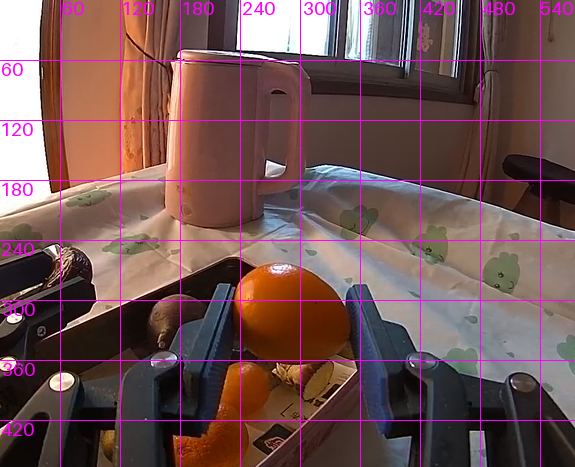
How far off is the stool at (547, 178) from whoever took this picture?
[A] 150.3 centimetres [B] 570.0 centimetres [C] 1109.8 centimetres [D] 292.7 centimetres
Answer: [A] 150.3 centimetres
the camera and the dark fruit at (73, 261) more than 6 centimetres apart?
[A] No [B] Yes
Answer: [B] Yes
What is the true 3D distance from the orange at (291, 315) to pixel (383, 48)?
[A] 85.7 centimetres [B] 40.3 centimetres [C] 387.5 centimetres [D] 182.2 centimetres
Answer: [D] 182.2 centimetres
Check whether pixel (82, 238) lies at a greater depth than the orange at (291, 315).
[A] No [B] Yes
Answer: [B] Yes
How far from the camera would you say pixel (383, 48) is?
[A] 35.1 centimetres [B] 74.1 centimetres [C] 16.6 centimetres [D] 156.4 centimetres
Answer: [D] 156.4 centimetres
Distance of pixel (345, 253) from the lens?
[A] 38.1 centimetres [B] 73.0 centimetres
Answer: [A] 38.1 centimetres
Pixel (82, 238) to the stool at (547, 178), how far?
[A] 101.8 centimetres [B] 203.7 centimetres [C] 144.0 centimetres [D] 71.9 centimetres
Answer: [B] 203.7 centimetres
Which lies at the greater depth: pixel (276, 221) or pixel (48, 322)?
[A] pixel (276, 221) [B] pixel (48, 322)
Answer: [A] pixel (276, 221)
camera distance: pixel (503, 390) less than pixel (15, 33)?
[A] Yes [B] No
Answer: [A] Yes
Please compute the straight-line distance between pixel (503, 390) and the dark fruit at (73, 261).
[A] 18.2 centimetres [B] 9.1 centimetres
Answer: [A] 18.2 centimetres
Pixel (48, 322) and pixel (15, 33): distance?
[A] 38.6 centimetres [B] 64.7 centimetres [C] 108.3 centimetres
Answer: [C] 108.3 centimetres
